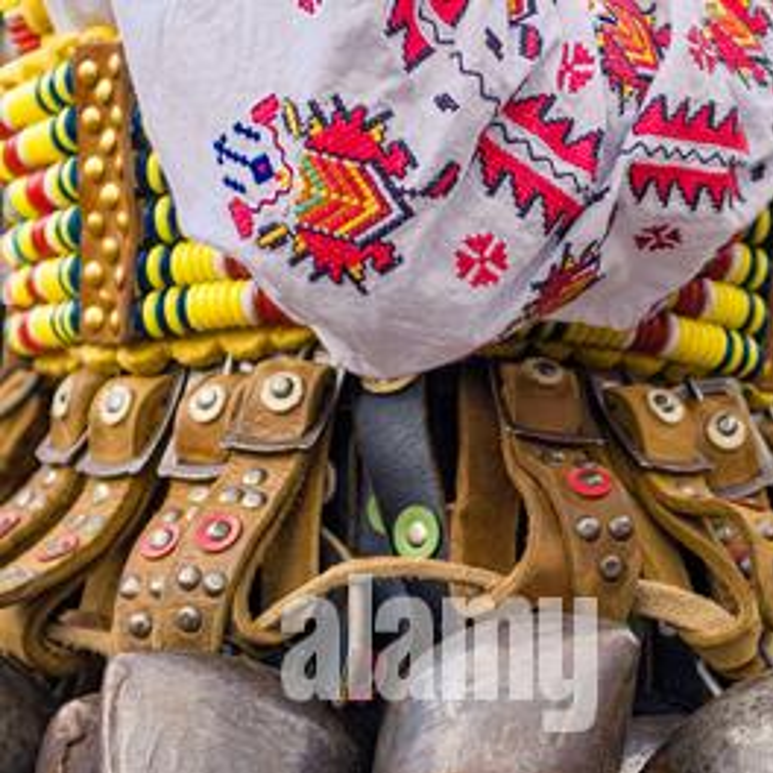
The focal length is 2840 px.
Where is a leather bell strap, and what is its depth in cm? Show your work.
Location: (238, 522)
Opposite edges: (168, 648), (326, 367)
Apparent span = sqrt((326 - 168)^2 + (648 - 367)^2) = 322 px
Physical span: about 17.7 cm
Distance = focal length * physical span / apparent span = 2840 * 17.7 / 322 = 156.1 cm
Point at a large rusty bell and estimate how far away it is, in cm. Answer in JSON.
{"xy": [499, 765], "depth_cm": 137.0}
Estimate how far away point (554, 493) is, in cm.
153.0
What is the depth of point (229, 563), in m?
1.53
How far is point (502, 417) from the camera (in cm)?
155.9
